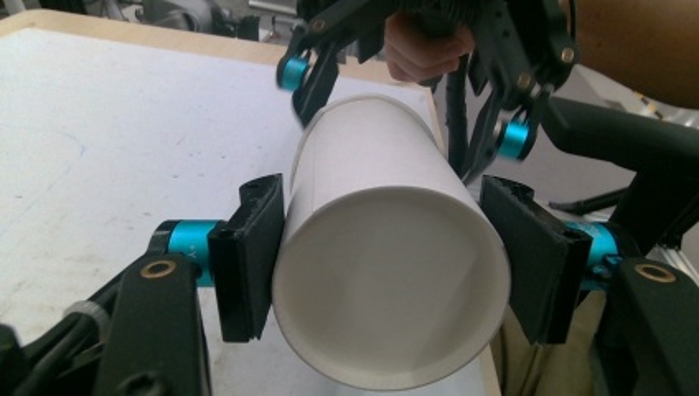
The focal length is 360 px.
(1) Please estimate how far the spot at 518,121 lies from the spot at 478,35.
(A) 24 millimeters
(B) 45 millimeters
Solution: (B) 45 millimeters
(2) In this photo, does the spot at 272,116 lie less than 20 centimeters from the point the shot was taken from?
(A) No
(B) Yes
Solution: (A) No
